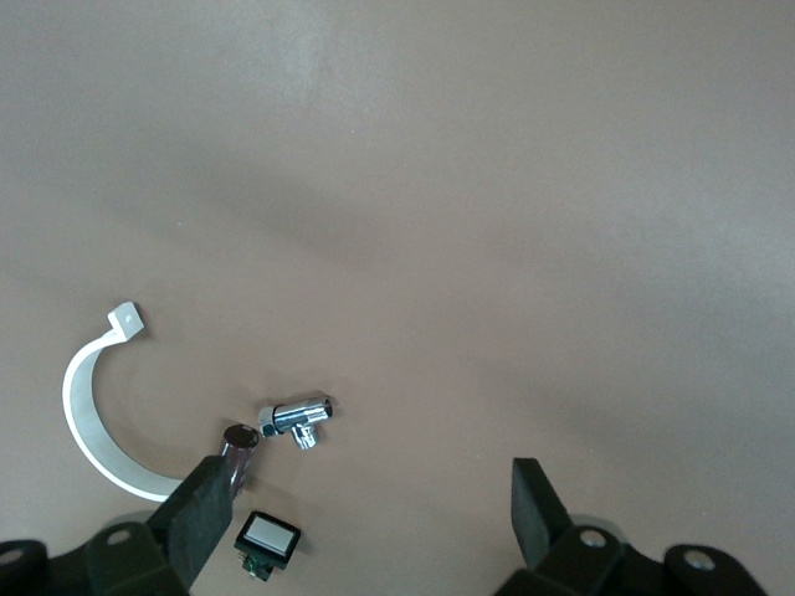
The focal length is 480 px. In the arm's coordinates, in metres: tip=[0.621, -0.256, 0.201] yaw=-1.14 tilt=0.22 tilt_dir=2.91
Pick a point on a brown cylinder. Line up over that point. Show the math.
Brown cylinder: at (239, 441)
Spot straight below the gripper: (426, 314)
Gap right in the picture ~ -0.155 m
Gap up in the picture ~ -0.110 m
Picture right, in the arm's axes = (cos(yaw), sin(yaw)) = (cos(-1.14), sin(-1.14)) = (0.418, -0.909)
Picture up, in the arm's axes = (-sin(yaw), cos(yaw)) = (0.909, 0.418)
Move = gap right * picture right + gap up * picture up = -0.155 * (0.418, -0.909) + (-0.110) * (0.909, 0.418) = (-0.165, 0.095) m
Goal = tip + move = (0.621, -0.256) + (-0.165, 0.095) = (0.456, -0.161) m
Length of the move = sqrt((-0.165)**2 + 0.095**2) = 0.190 m
Already lined up (within 0.02 m)? 0.190 >= 0.02, so no
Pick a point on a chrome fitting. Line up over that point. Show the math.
Chrome fitting: at (299, 417)
Spot straight below the gripper: (426, 314)
Gap right in the picture ~ -0.101 m
Gap up in the picture ~ -0.085 m
Picture right, in the arm's axes = (cos(yaw), sin(yaw)) = (cos(-1.14), sin(-1.14)) = (0.418, -0.909)
Picture up, in the arm's axes = (-sin(yaw), cos(yaw)) = (0.909, 0.418)
Move = gap right * picture right + gap up * picture up = -0.101 * (0.418, -0.909) + (-0.085) * (0.909, 0.418) = (-0.119, 0.056) m
Goal = tip + move = (0.621, -0.256) + (-0.119, 0.056) = (0.502, -0.200) m
Length of the move = sqrt((-0.119)**2 + 0.056**2) = 0.132 m
Already lined up (within 0.02 m)? 0.132 >= 0.02, so no
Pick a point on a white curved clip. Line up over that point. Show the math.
White curved clip: at (95, 415)
Spot straight below the gripper: (426, 314)
Gap right in the picture ~ -0.304 m
Gap up in the picture ~ -0.106 m
Picture right, in the arm's axes = (cos(yaw), sin(yaw)) = (cos(-1.14), sin(-1.14)) = (0.418, -0.909)
Picture up, in the arm's axes = (-sin(yaw), cos(yaw)) = (0.909, 0.418)
Move = gap right * picture right + gap up * picture up = -0.304 * (0.418, -0.909) + (-0.106) * (0.909, 0.418) = (-0.223, 0.232) m
Goal = tip + move = (0.621, -0.256) + (-0.223, 0.232) = (0.398, -0.024) m
Length of the move = sqrt((-0.223)**2 + 0.232**2) = 0.322 m
Already lined up (within 0.02 m)? 0.322 >= 0.02, so no
